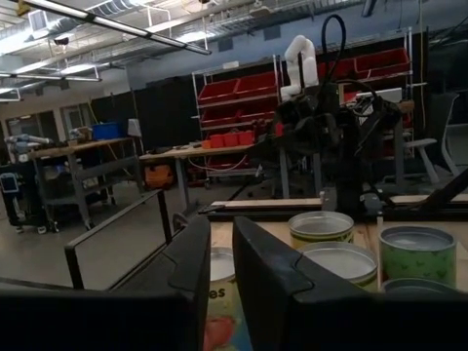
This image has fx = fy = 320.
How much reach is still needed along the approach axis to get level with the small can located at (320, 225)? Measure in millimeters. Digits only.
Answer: 209
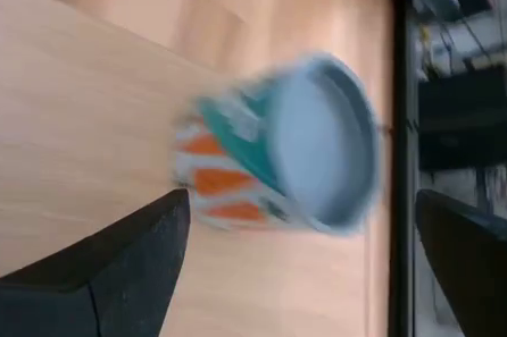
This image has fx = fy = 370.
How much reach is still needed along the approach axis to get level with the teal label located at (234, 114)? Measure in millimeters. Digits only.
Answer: 28
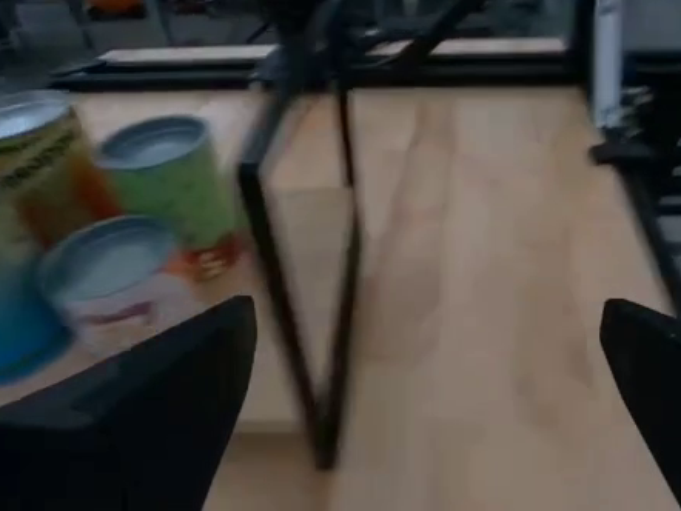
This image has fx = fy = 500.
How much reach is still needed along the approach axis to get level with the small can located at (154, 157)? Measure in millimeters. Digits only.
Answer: 174
